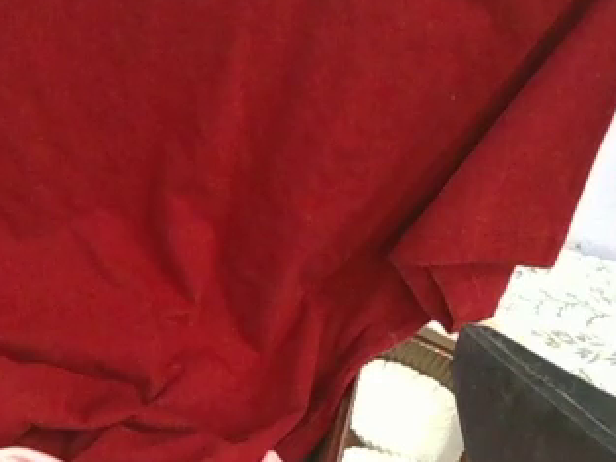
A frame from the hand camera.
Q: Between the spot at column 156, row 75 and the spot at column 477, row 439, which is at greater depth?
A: The spot at column 156, row 75.
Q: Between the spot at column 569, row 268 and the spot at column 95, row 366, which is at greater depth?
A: The spot at column 569, row 268.
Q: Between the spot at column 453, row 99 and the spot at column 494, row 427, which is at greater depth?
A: The spot at column 453, row 99.
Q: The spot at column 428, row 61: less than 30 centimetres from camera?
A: No.
